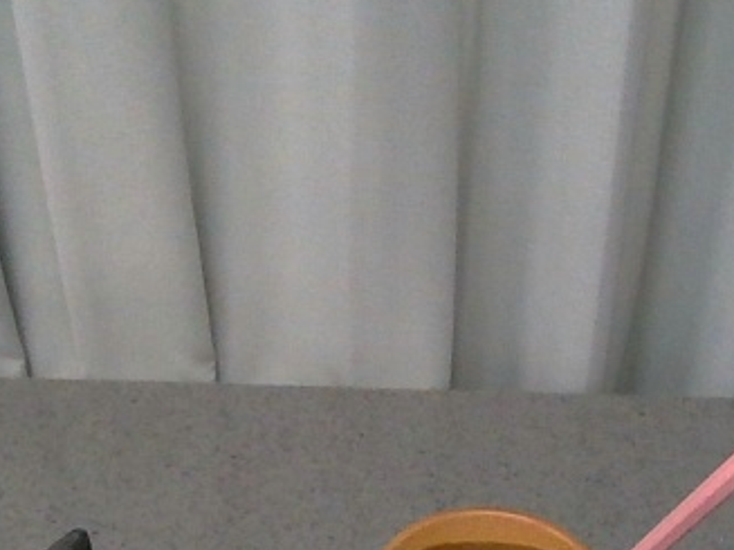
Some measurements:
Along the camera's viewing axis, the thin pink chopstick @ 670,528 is 25.9 centimetres out.
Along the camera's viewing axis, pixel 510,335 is 65.1 centimetres out.
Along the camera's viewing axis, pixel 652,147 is 58.8 centimetres out.
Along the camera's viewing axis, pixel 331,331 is 62.7 centimetres out.
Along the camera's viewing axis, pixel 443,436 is 58.7 centimetres out.
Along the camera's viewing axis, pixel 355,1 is 52.6 centimetres out.
